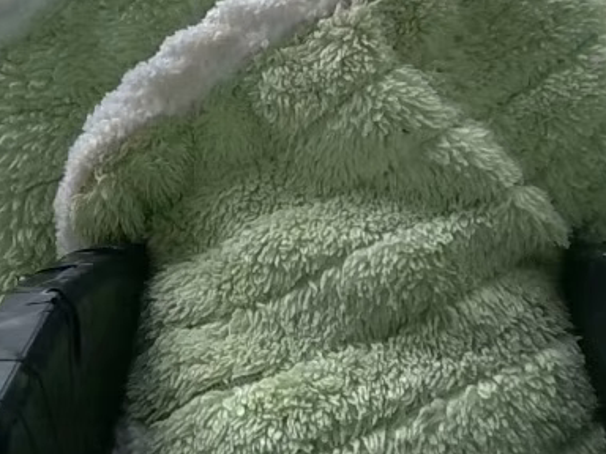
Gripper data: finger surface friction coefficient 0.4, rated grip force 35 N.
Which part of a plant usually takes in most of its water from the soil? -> The roots usually take in most of a plant's water.
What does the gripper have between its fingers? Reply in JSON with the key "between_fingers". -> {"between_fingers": "fluffy green fabric"}
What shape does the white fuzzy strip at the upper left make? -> A curved arc
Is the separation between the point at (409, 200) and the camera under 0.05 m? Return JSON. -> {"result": false}
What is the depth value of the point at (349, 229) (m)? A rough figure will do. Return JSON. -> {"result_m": 0.08}
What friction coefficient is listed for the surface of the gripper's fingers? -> The listed friction coefficient is 0.4.
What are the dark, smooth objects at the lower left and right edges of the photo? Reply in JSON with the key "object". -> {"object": "gripper fingers"}
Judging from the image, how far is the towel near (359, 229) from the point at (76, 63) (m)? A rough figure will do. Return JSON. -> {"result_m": 0.05}
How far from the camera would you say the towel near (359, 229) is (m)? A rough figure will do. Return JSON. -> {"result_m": 0.08}
